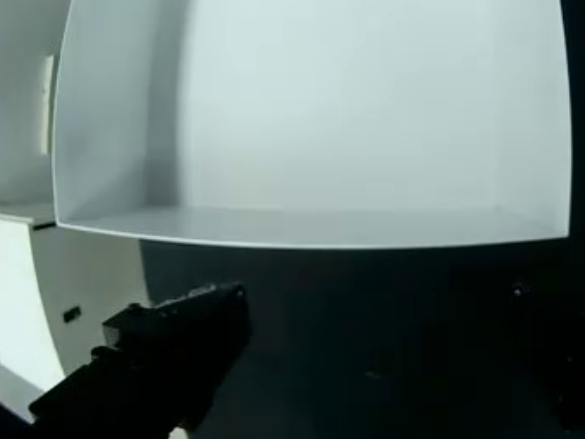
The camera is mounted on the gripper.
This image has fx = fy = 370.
### please estimate depth for the spot at (226, 104)
35.5 cm

### Is it the spot at (474, 19) or the spot at (112, 288) that's farther from the camera?
The spot at (112, 288)

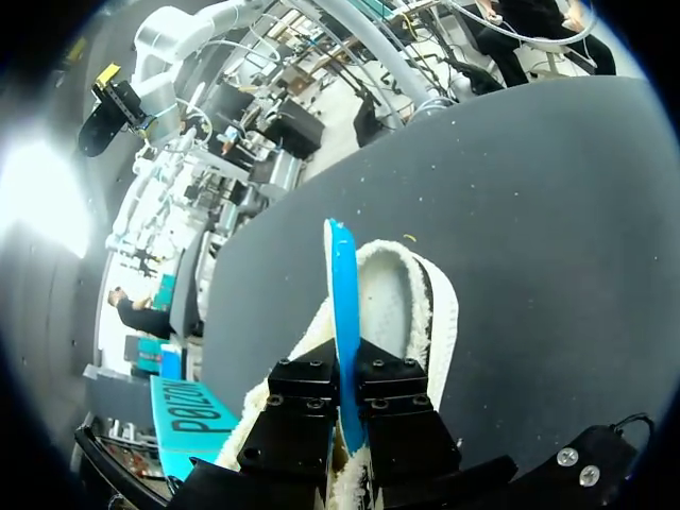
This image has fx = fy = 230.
### please estimate depth for the blue insole at (342, 308)
9.4 cm

### Is it the spot at (271, 82) or the spot at (245, 177) that's farther from the camera?
The spot at (271, 82)

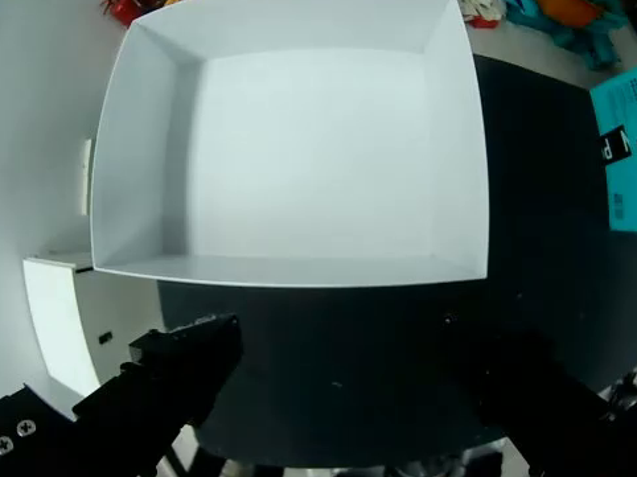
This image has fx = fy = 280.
### please estimate depth for the spot at (522, 58)
90.4 cm

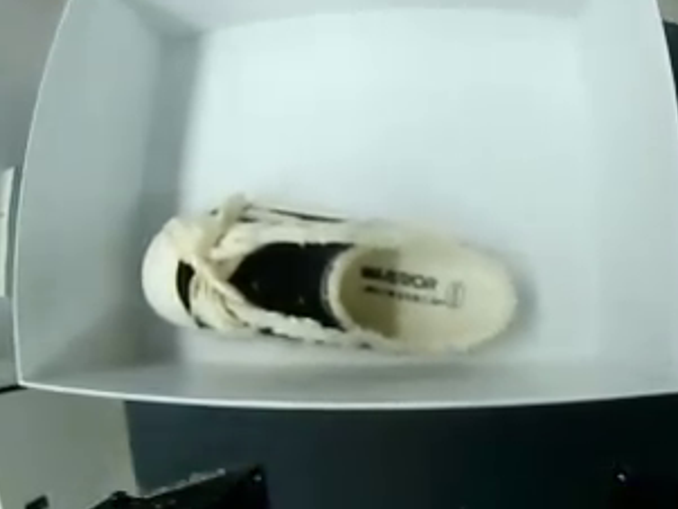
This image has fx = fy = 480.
### please estimate depth for the spot at (37, 438)
91.4 cm

